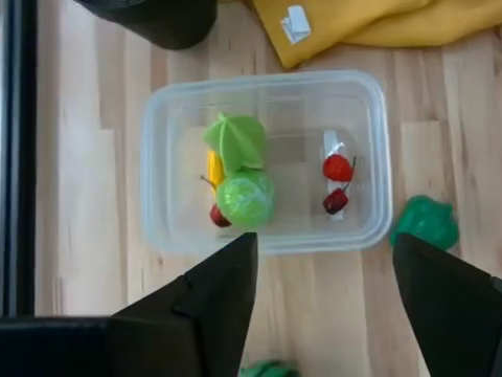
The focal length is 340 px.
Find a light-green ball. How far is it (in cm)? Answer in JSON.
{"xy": [247, 193], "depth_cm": 27.0}
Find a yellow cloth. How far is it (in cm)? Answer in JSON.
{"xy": [377, 22], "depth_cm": 31.2}
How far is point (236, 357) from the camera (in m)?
0.08
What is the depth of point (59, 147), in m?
0.34
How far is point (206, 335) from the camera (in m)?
0.06
